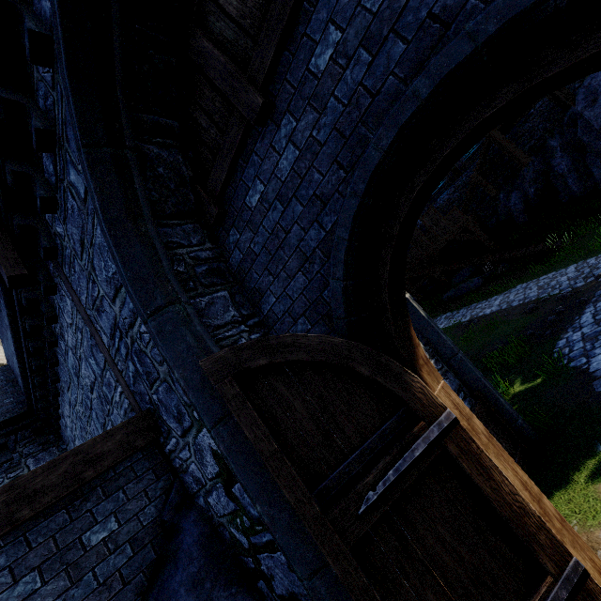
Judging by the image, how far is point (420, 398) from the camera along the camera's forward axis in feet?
7.66

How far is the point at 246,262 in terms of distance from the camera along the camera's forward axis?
11.8 feet

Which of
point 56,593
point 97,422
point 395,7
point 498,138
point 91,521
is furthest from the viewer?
point 498,138

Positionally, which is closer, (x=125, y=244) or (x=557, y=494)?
(x=125, y=244)

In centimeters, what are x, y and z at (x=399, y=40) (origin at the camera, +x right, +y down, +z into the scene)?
(66, -174, 201)

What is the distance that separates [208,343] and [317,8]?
2.89 meters

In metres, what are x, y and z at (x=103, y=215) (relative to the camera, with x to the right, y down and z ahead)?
(-1.88, -0.81, 2.87)

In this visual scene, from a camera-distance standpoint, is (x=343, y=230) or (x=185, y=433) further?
(x=185, y=433)

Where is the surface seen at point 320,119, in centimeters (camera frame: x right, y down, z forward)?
(17, -151, 251)

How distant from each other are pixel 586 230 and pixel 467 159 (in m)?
9.25

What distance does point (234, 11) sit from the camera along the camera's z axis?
2.70 meters

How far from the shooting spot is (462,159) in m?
21.9

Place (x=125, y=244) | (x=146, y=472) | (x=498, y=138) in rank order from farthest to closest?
(x=498, y=138) > (x=146, y=472) > (x=125, y=244)

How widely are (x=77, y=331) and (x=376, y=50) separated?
6.18 meters

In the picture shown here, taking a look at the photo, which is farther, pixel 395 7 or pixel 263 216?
pixel 263 216

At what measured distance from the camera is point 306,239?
294 centimetres

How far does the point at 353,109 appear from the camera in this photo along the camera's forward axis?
2.32 meters

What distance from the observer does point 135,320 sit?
3.69 meters

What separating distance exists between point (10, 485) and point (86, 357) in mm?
2768

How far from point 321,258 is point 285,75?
1607mm

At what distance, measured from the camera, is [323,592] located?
225 centimetres

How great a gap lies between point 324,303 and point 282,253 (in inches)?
28.0

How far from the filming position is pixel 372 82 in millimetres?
2184
